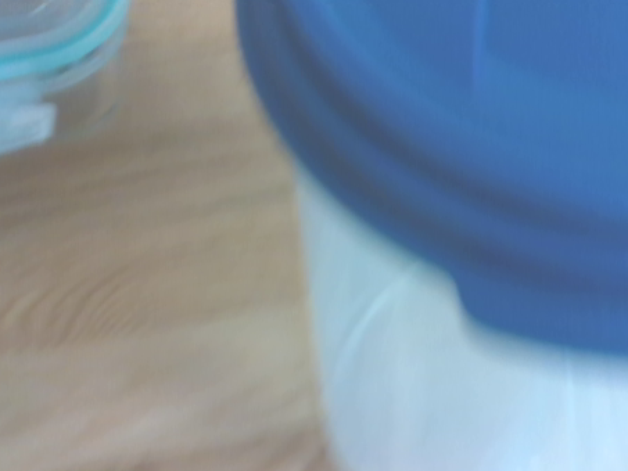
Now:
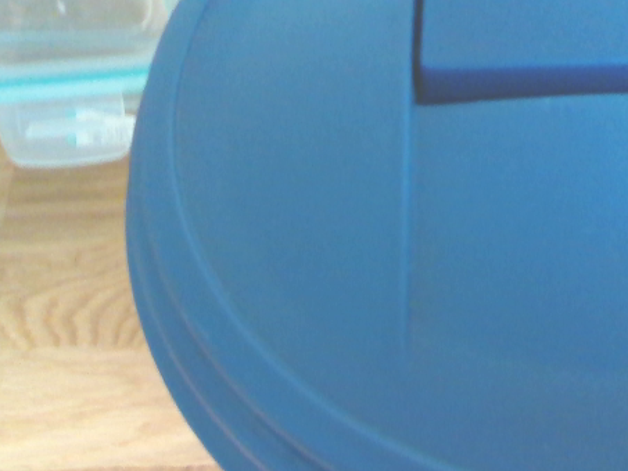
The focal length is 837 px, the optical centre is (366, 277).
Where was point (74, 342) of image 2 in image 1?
[3, 350]
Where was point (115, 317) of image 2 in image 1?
[43, 322]
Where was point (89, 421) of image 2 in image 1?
[26, 433]
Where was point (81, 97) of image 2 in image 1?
out of view
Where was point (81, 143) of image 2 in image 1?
out of view
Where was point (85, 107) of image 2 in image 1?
out of view
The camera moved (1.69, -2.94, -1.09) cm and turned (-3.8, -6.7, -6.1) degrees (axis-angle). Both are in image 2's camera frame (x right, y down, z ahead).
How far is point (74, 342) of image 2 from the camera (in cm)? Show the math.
Same point in image 1: (3, 350)
Lens distortion: small
Without the rotation = (3, 350) rotated by (3.8, 6.7, 6.1) degrees = (112, 260)
Parallax in y = 260 - 342 = -82 px
Pixels from centre = 260 - 277 = -17 px
Depth = (focal length * move down - pixels from centre * move ahead) / parallax = (837 * (-2.94) - (-17) * (-1.09)) / (-82) = (-2460.78 - 18.53) / (-82) = -2479.31 / (-82) = 30.2 cm
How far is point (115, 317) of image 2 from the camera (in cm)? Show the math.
Same point in image 1: (43, 322)
Lens distortion: small
Without the rotation = (43, 322) rotated by (3.8, 6.7, 6.1) degrees = (151, 238)
Parallax in y = 238 - 317 = -79 px
Pixels from centre = 238 - 277 = -39 px
Depth = (focal length * move down - pixels from centre * move ahead) / parallax = (837 * (-2.94) - (-39) * (-1.09)) / (-79) = (-2460.78 - 42.51) / (-79) = -2503.29 / (-79) = 31.7 cm
